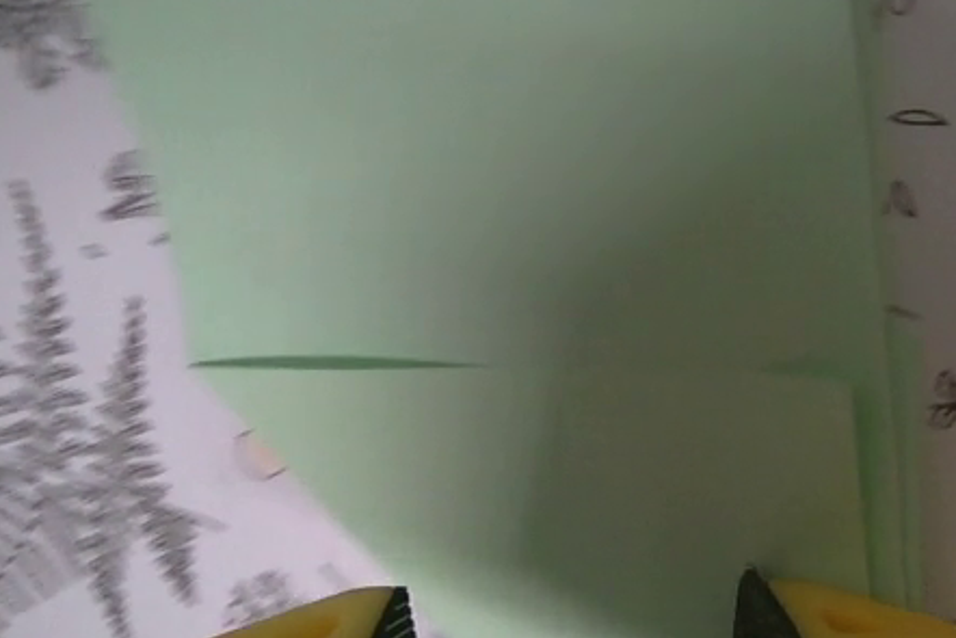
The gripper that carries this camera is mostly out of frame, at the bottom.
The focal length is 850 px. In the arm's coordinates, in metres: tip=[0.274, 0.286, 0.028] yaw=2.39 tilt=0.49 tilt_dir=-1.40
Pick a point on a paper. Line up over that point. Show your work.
Paper: at (574, 517)
Going straight down, the gripper lands at: (618, 571)
Gap right in the picture ~ -0.005 m
Gap up in the picture ~ 0.006 m
Picture right, in the arm's axes = (cos(yaw), sin(yaw)) = (cos(2.39), sin(2.39)) = (-0.731, 0.683)
Picture up, in the arm's axes = (-sin(yaw), cos(yaw)) = (-0.683, -0.731)
Move = gap right * picture right + gap up * picture up = -0.005 * (-0.731, 0.683) + 0.006 * (-0.683, -0.731) = (0.000, -0.008) m
Target = tip + move = (0.274, 0.286) + (0.000, -0.008) = (0.274, 0.278) m
Length of the move = sqrt(0.000**2 + (-0.008)**2) = 0.008 m
Lined up to begin with (within 0.02 m)? 0.008 < 0.02, so yes
